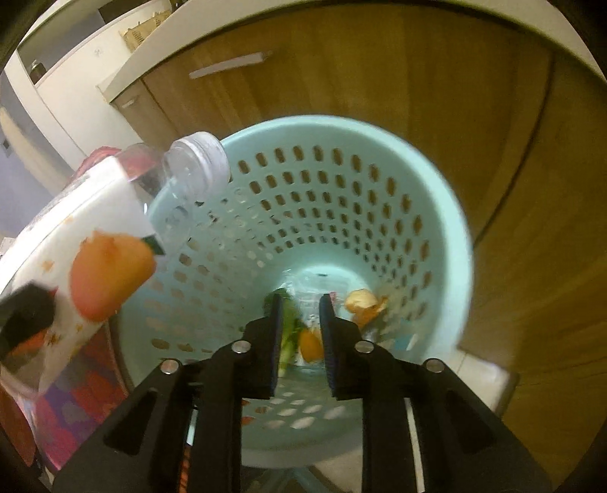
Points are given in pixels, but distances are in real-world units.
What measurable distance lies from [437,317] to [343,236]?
226 millimetres

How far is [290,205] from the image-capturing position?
28.8 cm

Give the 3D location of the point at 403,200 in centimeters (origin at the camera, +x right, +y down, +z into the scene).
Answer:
(7.7, -3.5, 16.5)

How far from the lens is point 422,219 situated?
14.3 centimetres

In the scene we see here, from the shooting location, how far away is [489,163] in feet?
0.440

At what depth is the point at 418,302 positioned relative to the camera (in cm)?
13.9

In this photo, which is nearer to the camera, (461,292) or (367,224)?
(461,292)

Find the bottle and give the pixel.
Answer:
[90,235]

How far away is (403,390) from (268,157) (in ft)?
0.755

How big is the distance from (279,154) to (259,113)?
0.083 m

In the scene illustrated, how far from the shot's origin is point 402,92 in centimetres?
13.8

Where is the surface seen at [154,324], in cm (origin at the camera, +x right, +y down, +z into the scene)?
(-13.5, 7.1, 17.3)

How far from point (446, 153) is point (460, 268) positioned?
11.5cm

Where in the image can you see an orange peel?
(311, 345)

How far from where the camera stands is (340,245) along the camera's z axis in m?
0.335

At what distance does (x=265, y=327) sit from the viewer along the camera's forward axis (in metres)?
0.087

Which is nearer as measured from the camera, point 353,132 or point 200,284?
point 353,132

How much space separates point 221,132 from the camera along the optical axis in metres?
0.341

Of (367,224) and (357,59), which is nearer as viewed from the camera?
(357,59)

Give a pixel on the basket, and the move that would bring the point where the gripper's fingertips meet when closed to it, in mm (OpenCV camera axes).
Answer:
(436, 212), offset (77, -57, -9)
